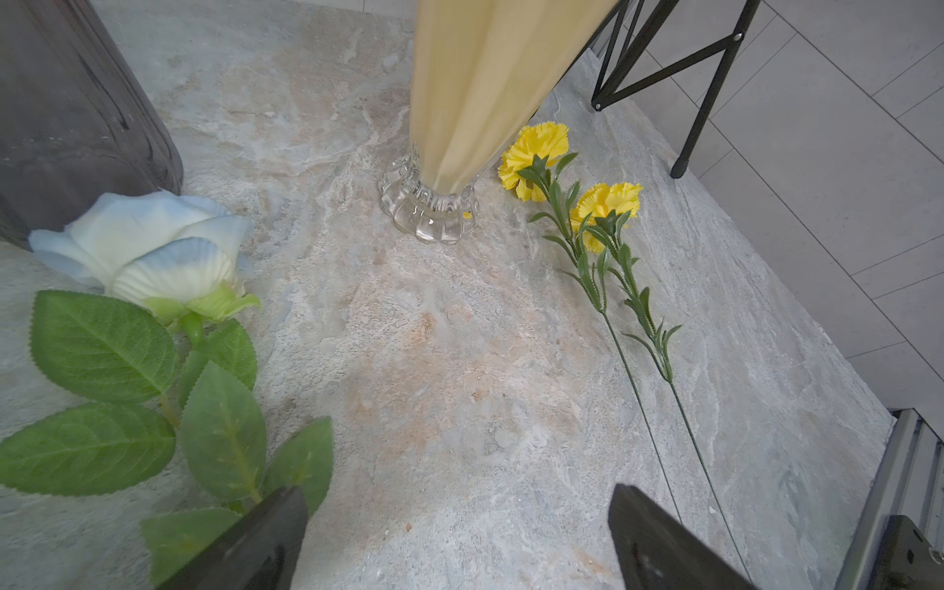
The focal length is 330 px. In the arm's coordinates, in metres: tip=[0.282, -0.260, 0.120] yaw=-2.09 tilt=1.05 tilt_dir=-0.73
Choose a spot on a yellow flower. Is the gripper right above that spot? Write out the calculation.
Yellow flower: pixel (542, 140)
Going straight down, the gripper lands at: (393, 507)
Offset right in the image ≈ 0.102 m
Offset up in the image ≈ 0.283 m
Image right, in the arm's axes = (cos(yaw), sin(yaw)) = (cos(-2.09), sin(-2.09)) = (-0.496, -0.868)
Image up, in the arm's axes = (-sin(yaw), cos(yaw)) = (0.868, -0.496)
Move = offset right × image right + offset up × image up = 0.102 × (-0.496, -0.868) + 0.283 × (0.868, -0.496) = (0.195, -0.229) m
Goal = tip + move = (0.282, -0.260) + (0.195, -0.229) = (0.477, -0.489) m
Length of the move = √(0.195² + (-0.229)²) = 0.301 m
Lined up (within 0.02 m)? 0.301 ≥ 0.02, so no
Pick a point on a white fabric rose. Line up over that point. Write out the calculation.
White fabric rose: pixel (152, 247)
Going straight down, the gripper lands at: (393, 507)
Offset right in the image ≈ -0.128 m
Offset up in the image ≈ 0.094 m
Image right, in the arm's axes = (cos(yaw), sin(yaw)) = (cos(-2.09), sin(-2.09)) = (-0.496, -0.868)
Image up, in the arm's axes = (-sin(yaw), cos(yaw)) = (0.868, -0.496)
Move = offset right × image right + offset up × image up = -0.128 × (-0.496, -0.868) + 0.094 × (0.868, -0.496) = (0.145, 0.064) m
Goal = tip + move = (0.282, -0.260) + (0.145, 0.064) = (0.427, -0.196) m
Length of the move = √(0.145² + 0.064²) = 0.158 m
Lined up already (within 0.02 m)? 0.158 ≥ 0.02, so no
